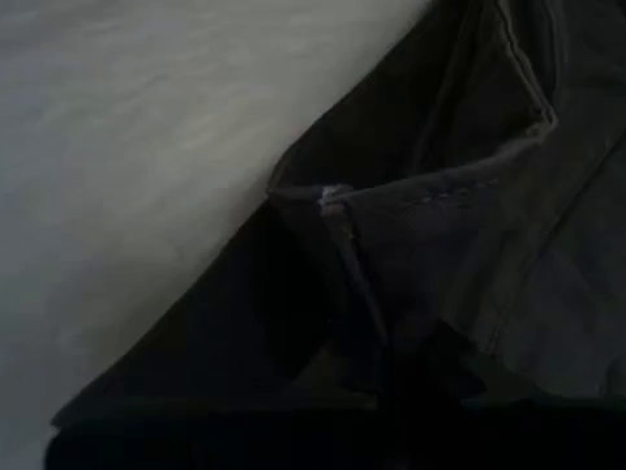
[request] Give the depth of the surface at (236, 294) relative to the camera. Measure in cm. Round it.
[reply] The surface at (236, 294) sits about 14 cm away.
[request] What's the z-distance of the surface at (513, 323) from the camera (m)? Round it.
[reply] It's 0.19 m away.
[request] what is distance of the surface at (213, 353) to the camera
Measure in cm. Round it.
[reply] Its depth is about 13 cm.
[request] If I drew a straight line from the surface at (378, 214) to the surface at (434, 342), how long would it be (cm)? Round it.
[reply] 3 cm
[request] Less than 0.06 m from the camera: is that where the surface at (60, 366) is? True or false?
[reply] false
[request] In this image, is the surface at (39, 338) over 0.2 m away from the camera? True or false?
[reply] false
